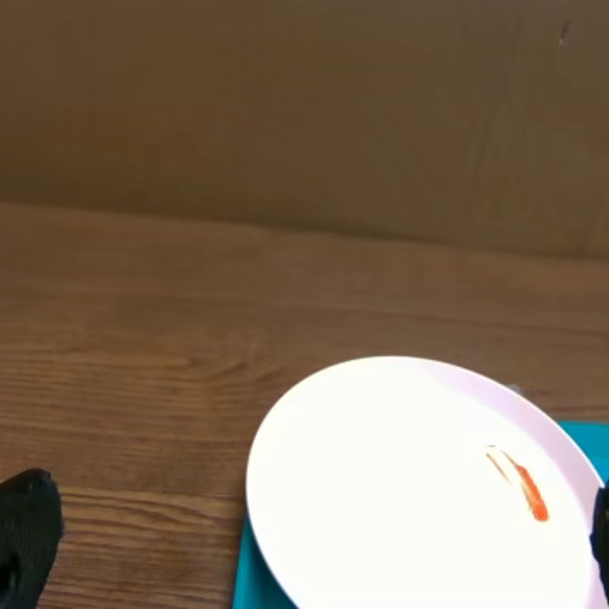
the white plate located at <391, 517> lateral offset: Right: 1.3 in
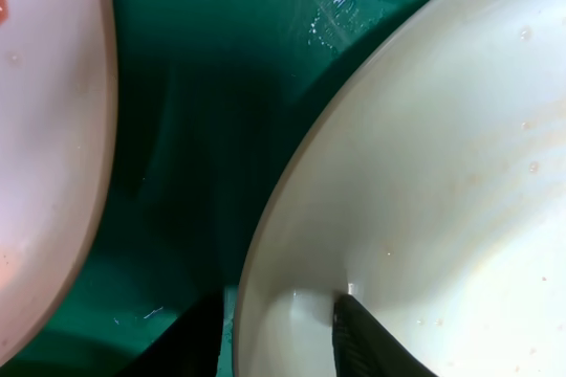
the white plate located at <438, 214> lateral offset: Right: 1.8 in
